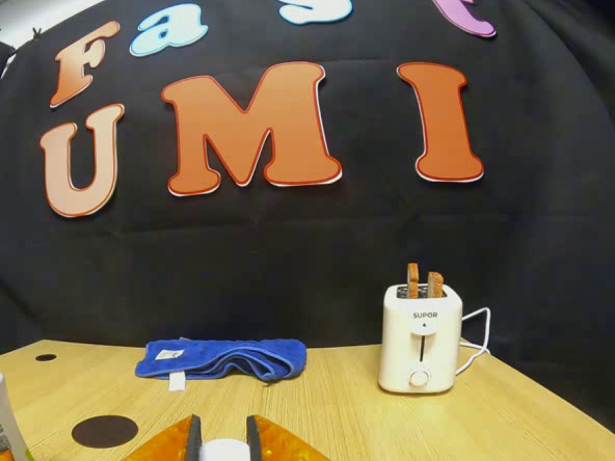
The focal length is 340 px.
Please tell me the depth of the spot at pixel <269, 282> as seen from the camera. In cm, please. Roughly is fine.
66
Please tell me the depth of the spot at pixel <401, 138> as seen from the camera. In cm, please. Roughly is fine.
62
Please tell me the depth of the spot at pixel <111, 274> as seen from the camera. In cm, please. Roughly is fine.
66
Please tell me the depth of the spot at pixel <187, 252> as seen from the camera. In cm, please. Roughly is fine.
66
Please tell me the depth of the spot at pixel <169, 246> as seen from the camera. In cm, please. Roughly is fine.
66
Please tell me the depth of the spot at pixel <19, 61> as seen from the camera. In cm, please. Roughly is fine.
76
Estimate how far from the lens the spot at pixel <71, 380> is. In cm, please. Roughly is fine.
45
